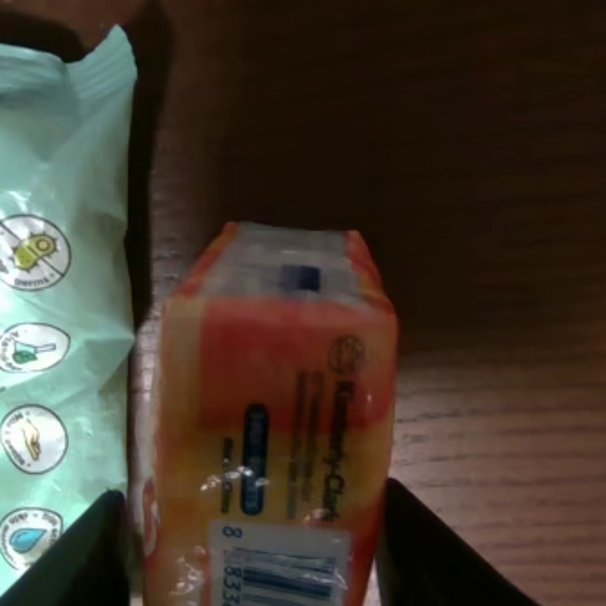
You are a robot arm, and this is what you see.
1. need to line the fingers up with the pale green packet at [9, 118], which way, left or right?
left
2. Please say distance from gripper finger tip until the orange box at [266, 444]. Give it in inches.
1.5 in
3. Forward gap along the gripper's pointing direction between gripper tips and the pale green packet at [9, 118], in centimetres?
2.1 cm
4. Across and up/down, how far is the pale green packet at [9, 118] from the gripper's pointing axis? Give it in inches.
left by 1.4 in; up by 2.5 in
